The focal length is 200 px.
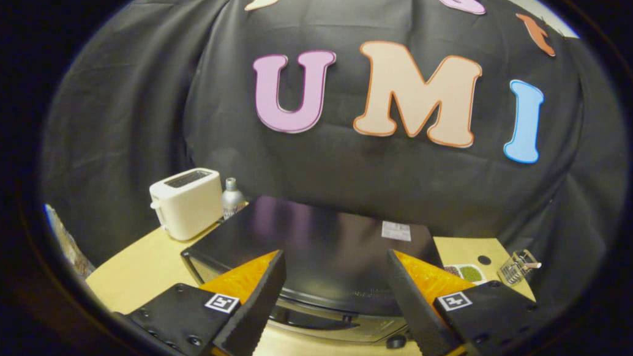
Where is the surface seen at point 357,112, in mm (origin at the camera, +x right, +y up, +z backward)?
(112, 214, -531)

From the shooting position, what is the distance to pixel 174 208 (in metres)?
0.405

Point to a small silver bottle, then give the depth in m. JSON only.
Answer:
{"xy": [231, 197], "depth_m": 0.450}

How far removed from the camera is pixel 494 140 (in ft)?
1.348

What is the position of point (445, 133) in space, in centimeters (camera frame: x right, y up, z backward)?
(35.7, 14.3, -46.6)

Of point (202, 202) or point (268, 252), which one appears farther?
point (202, 202)

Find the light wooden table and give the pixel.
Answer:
(139, 270)

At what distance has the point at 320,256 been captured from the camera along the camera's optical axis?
9.01 inches

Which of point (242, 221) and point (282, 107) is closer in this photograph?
point (242, 221)

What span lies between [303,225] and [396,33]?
61.8 centimetres

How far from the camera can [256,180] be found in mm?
739

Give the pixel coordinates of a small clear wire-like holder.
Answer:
[518, 267]

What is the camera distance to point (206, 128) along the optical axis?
711mm

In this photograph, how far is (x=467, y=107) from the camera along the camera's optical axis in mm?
411

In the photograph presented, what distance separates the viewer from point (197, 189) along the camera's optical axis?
1.540 feet

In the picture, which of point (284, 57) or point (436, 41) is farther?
point (284, 57)

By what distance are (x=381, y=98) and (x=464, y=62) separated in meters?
0.302

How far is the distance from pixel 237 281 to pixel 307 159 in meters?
0.564

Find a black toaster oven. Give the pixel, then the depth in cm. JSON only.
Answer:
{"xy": [323, 246], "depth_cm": 24.8}

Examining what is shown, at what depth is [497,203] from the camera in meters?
0.464

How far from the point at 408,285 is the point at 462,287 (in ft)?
0.101

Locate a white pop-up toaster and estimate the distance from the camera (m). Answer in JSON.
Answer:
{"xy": [187, 202], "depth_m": 0.441}
